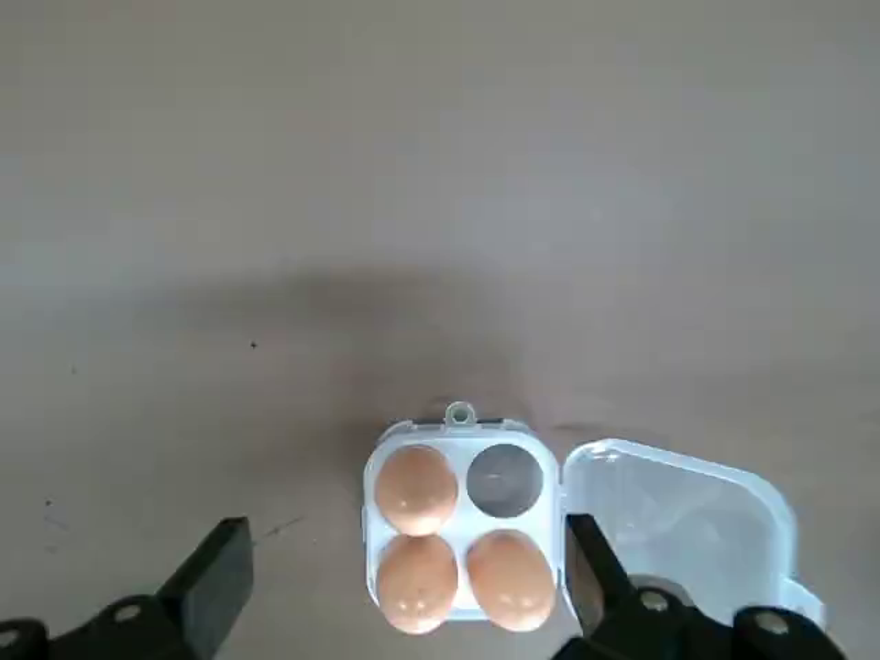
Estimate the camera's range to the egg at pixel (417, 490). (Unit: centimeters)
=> around 25.9 centimeters
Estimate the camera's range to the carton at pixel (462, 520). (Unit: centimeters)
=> around 28.4 centimeters
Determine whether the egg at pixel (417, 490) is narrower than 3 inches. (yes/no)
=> yes
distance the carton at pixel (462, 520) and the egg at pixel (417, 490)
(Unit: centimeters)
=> around 4.2 centimeters
